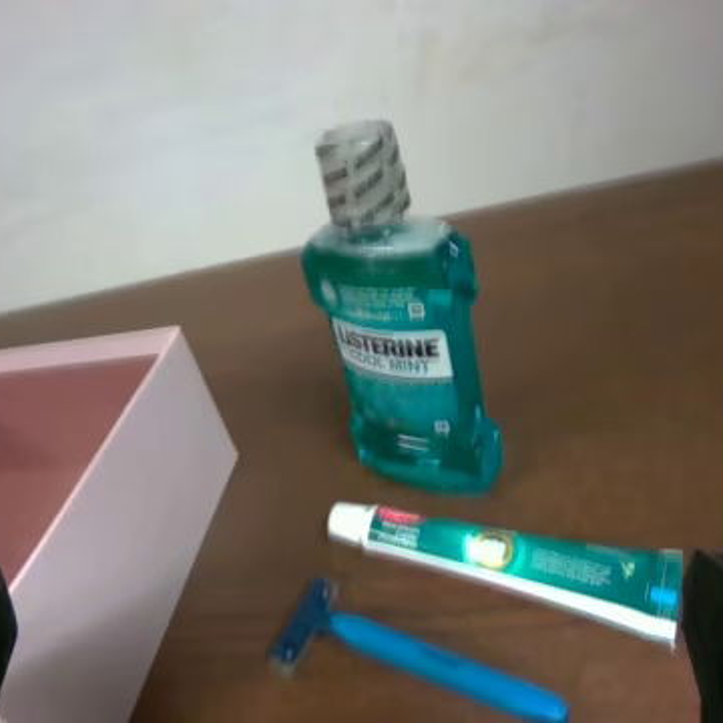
1. Where is the blue razor near (390, 645) relative to my fingertips, in my own frame?
2.6 centimeters to the right, 13.7 centimeters down, 11.4 centimeters forward
2. Give the along-axis distance from the fingertip plane to the toothpaste tube near (613, 583).
11.7 centimeters
3. you're the gripper. is the blue mouthwash bottle near (390, 272) less than 30 centimeters from your fingertips?
Yep
4. Determine the left-right offset of the toothpaste tube near (613, 583) from the fingertips.
10.9 centimeters to the right
